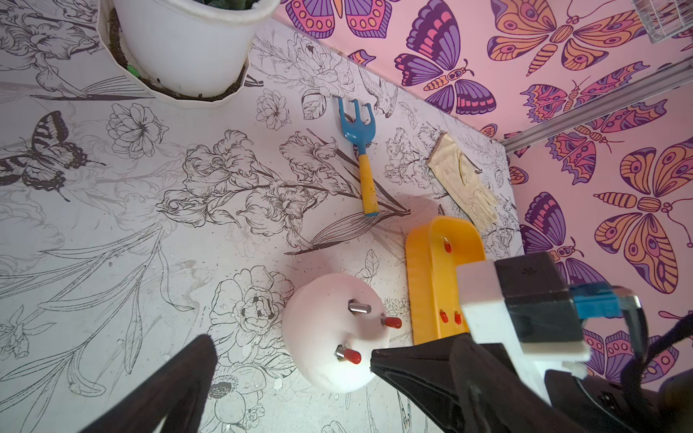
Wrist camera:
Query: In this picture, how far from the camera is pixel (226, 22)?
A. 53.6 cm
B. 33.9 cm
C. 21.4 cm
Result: C
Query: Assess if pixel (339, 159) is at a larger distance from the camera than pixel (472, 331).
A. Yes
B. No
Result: A
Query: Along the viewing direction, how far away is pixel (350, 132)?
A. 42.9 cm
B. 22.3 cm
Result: A
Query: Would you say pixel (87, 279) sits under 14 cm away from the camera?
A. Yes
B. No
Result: B
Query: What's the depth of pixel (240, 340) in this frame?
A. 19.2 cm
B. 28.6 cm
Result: B
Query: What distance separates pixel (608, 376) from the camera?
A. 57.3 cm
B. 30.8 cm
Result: A
